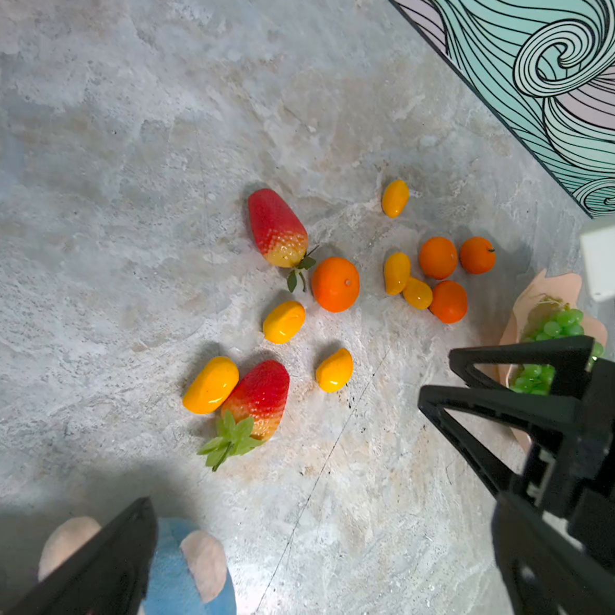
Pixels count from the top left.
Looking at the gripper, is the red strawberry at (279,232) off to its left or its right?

Left for the red strawberry at (279,232).

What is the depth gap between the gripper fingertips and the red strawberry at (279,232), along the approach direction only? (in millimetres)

That'd be 191 mm.

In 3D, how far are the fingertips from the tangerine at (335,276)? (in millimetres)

Distance is 202 mm.

